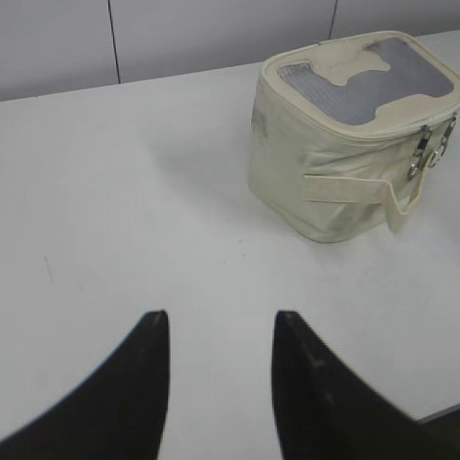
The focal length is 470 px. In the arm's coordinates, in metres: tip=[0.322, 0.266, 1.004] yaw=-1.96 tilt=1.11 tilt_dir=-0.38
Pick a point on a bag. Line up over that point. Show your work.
Bag: at (354, 144)
Going straight down, the gripper lands: below the image
Gap right in the image: about 0.109 m
Gap up in the image: about 0.246 m
Image right, in the arm's axes = (cos(yaw), sin(yaw)) = (cos(-1.96), sin(-1.96)) = (-0.379, -0.925)
Image up, in the arm's axes = (-sin(yaw), cos(yaw)) = (0.925, -0.379)
Move = gap right * image right + gap up * image up = 0.109 * (-0.379, -0.925) + 0.246 * (0.925, -0.379) = (0.186, -0.194) m
New position = tip + move = (0.322, 0.266) + (0.186, -0.194) = (0.508, 0.072) m
Length of the move = sqrt(0.186^2 + (-0.194)^2) = 0.269 m
Lined up before the move (within 0.02 m)? 0.269 >= 0.02, so no
